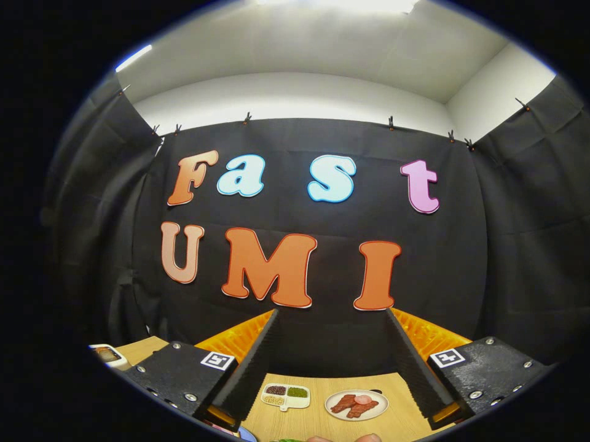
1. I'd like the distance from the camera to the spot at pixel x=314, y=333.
The camera is 64.7 centimeters from the spot at pixel x=314, y=333.
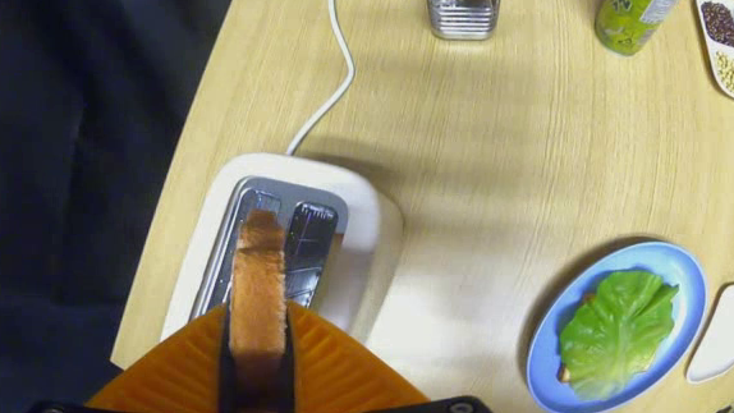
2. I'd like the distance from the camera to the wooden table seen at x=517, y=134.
The camera is 40.6 centimeters from the wooden table seen at x=517, y=134.
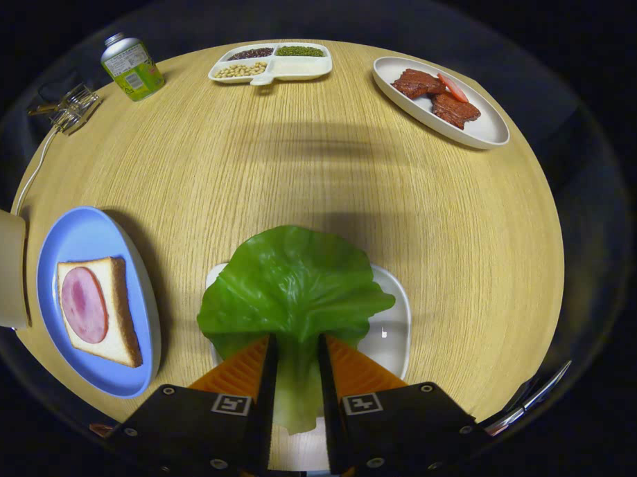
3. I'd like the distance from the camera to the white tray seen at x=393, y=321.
The camera is 15.4 centimeters from the white tray seen at x=393, y=321.
